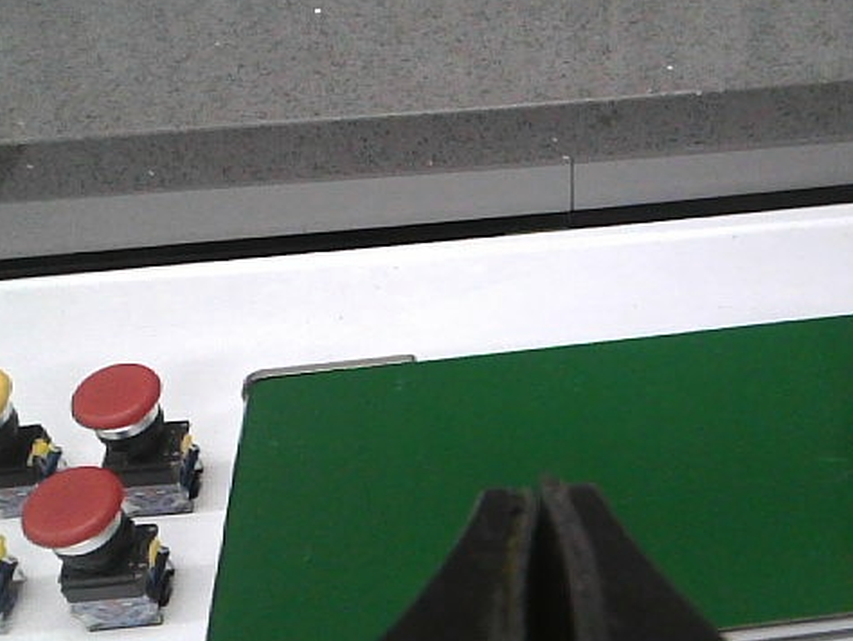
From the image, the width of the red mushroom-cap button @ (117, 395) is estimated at 37 mm.
